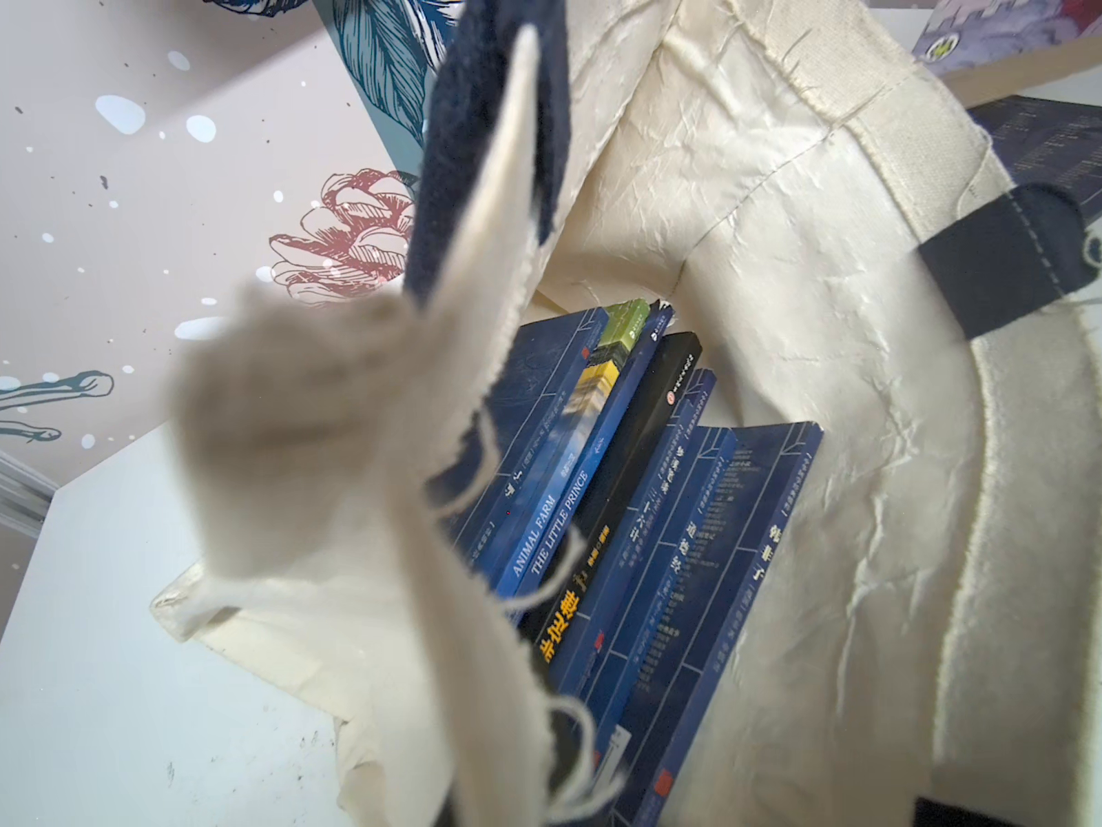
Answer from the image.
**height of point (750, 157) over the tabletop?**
0.147 m

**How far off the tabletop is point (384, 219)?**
0.045 m

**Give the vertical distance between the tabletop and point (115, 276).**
0.135 m

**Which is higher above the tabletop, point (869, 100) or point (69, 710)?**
Point (869, 100)

